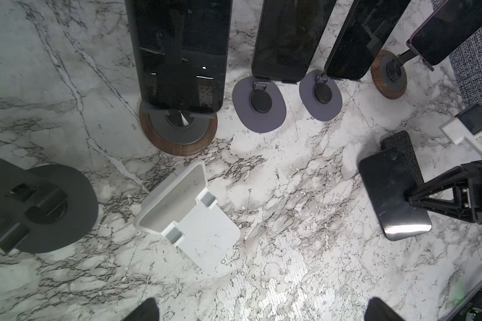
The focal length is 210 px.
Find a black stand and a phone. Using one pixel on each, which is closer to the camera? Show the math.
Black stand: pixel (40, 202), depth ≈ 17.7 cm
Phone: pixel (295, 16), depth ≈ 21.1 cm
Depths: 17.7 < 21.1
Closer to the camera: black stand
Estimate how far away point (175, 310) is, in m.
0.252
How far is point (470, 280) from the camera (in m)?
0.454
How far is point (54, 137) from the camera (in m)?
0.229
